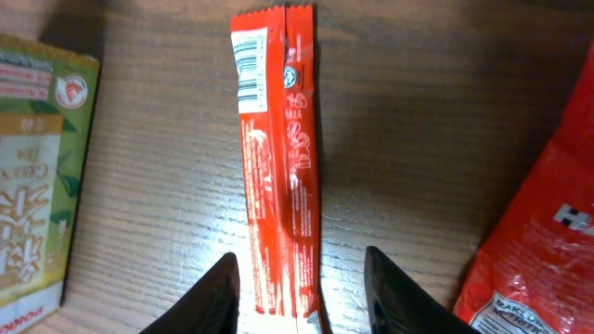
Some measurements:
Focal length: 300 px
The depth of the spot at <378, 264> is 7.9 cm.
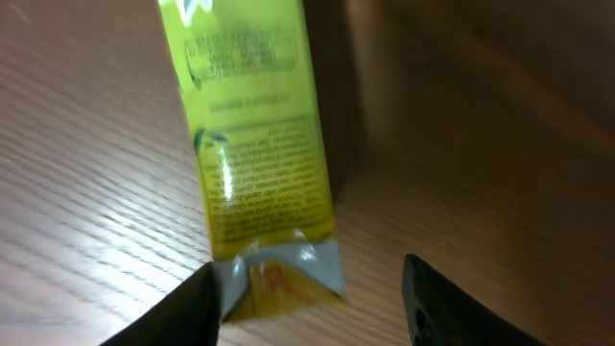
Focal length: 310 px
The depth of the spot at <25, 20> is 12.1 cm.
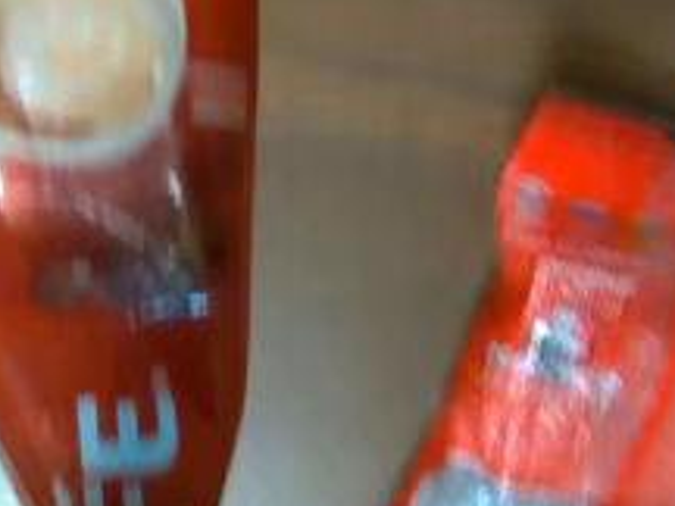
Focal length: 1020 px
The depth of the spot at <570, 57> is 31.6 cm.
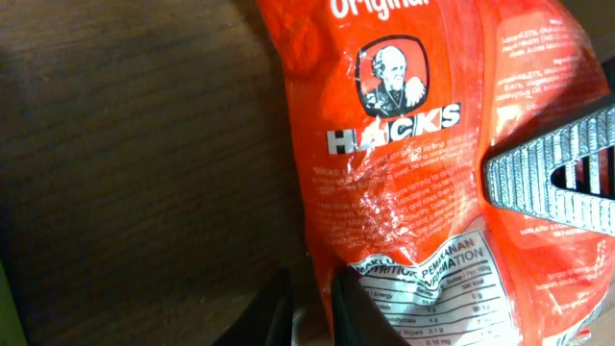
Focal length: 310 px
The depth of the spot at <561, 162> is 8.4 cm.
